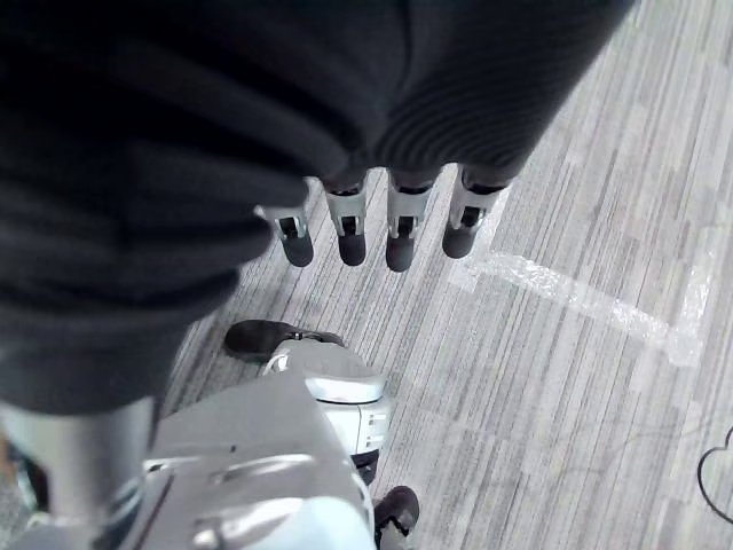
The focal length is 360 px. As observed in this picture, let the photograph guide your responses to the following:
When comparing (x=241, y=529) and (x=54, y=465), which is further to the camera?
(x=241, y=529)

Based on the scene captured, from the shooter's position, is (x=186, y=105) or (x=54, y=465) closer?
(x=186, y=105)

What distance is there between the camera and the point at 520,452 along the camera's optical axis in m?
0.629

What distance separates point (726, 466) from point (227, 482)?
3.119 feet

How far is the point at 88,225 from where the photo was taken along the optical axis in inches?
3.00

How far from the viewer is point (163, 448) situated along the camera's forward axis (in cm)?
17.0

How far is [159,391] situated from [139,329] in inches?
1.32

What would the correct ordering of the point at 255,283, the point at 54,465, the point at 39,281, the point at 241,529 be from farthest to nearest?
the point at 255,283, the point at 241,529, the point at 54,465, the point at 39,281

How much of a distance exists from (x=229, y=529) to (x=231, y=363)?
46.4 cm

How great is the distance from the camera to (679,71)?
0.701 meters

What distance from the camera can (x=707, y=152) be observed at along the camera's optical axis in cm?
70.3

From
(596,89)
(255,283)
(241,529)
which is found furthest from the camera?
(596,89)

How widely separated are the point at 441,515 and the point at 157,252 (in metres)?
0.682

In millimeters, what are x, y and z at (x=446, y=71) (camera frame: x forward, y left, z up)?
(65, -17, 39)

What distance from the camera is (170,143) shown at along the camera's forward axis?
73 millimetres

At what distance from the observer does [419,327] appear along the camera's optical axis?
0.647m

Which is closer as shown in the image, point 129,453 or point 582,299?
point 129,453

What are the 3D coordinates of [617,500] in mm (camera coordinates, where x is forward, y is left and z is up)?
(644, -481, -371)

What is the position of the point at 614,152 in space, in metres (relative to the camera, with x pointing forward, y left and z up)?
(0.685, -0.503, 0.264)

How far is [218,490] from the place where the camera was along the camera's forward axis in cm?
15.1

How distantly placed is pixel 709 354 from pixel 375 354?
62.4 cm

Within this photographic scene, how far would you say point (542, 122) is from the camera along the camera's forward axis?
0.088 m

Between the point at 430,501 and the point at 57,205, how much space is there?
26.90 inches
